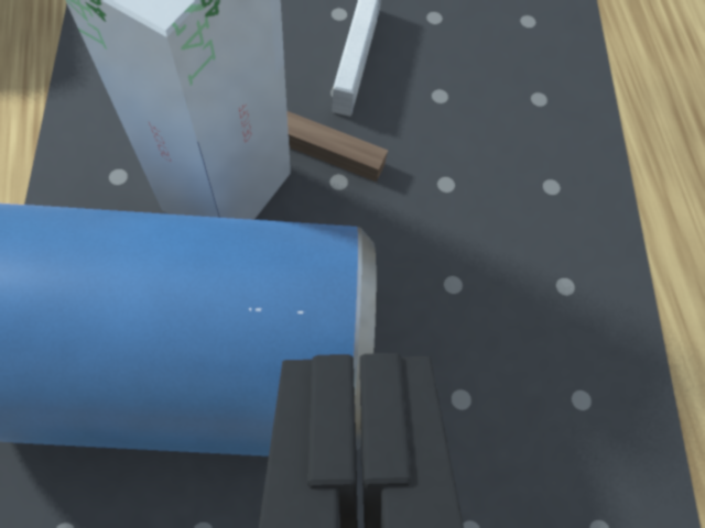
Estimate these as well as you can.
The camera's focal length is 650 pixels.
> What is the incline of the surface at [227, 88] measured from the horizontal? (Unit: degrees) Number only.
90
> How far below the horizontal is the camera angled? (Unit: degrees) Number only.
67
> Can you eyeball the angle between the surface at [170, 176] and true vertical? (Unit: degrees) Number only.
0
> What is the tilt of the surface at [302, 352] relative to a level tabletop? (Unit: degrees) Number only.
20
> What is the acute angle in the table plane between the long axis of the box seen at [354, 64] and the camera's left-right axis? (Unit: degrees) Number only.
78
